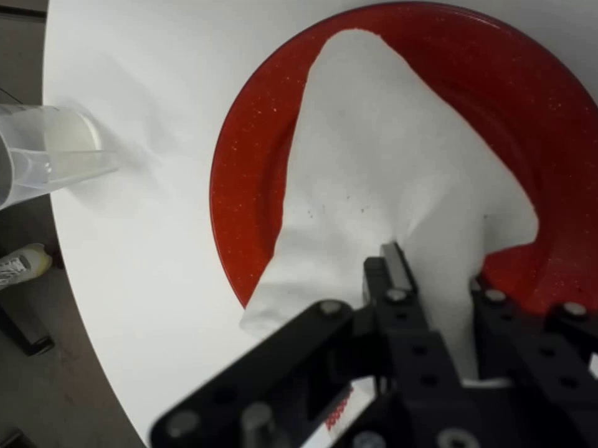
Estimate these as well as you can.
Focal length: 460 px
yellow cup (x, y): Not in view
the red plate near x=563, y=144 camera distance (centimeters): 24.2
the spot at x=492, y=28 depth (centimeters): 23.5
